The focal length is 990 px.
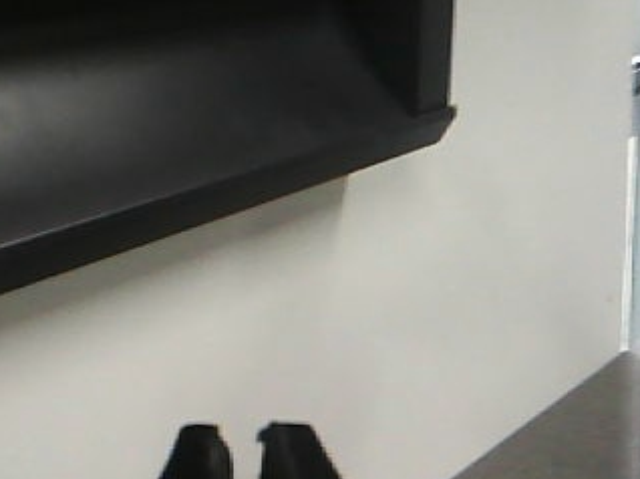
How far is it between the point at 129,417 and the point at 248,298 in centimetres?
10.0

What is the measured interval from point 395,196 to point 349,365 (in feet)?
0.38

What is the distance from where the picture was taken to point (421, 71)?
544mm

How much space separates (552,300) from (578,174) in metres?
0.11

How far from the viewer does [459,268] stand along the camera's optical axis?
29.05 inches

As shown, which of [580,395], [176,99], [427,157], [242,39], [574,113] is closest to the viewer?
[176,99]

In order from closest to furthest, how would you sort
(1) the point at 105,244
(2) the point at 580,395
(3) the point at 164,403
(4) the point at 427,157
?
(1) the point at 105,244
(3) the point at 164,403
(4) the point at 427,157
(2) the point at 580,395

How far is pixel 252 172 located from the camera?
470 millimetres

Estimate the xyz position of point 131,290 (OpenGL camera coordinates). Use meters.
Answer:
(-0.098, -0.027, -0.513)

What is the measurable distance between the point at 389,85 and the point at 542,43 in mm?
248

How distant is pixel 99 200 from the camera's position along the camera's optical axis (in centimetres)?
40.9

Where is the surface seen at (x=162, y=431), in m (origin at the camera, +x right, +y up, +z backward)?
(-0.088, -0.107, -0.548)

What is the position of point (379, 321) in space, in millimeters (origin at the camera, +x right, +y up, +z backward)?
(40, -55, -678)

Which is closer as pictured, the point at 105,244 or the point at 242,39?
the point at 105,244

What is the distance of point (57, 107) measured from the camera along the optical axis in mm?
408

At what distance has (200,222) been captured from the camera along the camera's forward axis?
0.46m

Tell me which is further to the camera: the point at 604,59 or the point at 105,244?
the point at 604,59

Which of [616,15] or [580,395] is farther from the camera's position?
[580,395]

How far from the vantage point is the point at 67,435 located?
0.50 meters

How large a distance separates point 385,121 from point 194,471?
45.5cm

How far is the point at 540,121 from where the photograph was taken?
30.56 inches

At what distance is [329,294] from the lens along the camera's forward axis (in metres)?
0.63

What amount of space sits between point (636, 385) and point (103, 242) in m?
0.63
